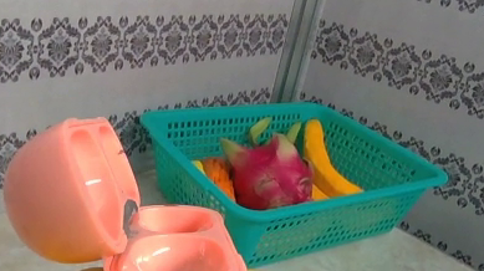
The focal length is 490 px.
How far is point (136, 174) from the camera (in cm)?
72.7
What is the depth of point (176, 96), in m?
0.724
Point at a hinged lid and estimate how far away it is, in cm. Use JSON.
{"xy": [71, 192], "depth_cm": 7.3}
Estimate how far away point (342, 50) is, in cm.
80.8
